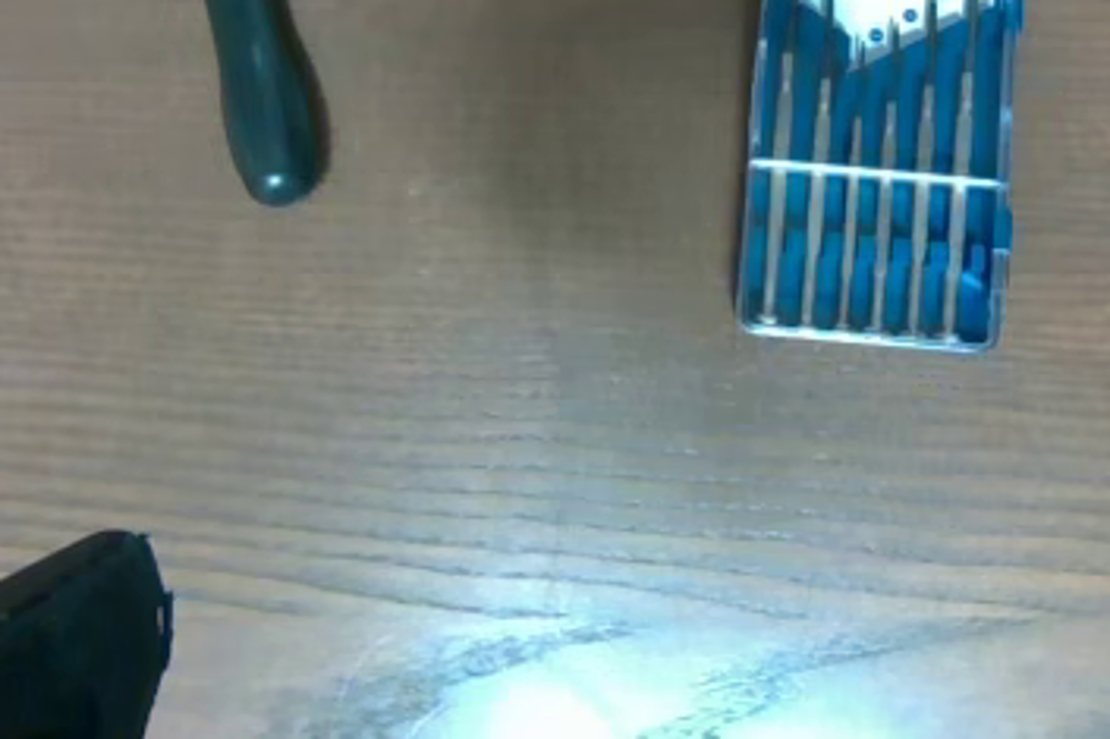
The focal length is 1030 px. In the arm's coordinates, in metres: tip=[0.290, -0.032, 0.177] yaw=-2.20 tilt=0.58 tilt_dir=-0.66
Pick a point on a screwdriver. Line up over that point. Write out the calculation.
Screwdriver: at (271, 111)
Where the gripper would land: (648, 445)
Offset right in the picture ≈ -0.101 m
Offset up in the picture ≈ 0.087 m
Picture right, in the arm's axes = (cos(yaw), sin(yaw)) = (cos(-2.20), sin(-2.20)) = (-0.589, -0.808)
Picture up, in the arm's axes = (-sin(yaw), cos(yaw)) = (0.808, -0.589)
Move = offset right × picture right + offset up × picture up = -0.101 × (-0.589, -0.808) + 0.087 × (0.808, -0.589) = (0.130, 0.030) m
Goal = tip + move = (0.290, -0.032) + (0.130, 0.030) = (0.420, -0.002) m
Distance to move = √(0.130² + 0.030²) = 0.133 m
Lined up to begin with (within 0.02 m)? 0.133 ≥ 0.02, so no
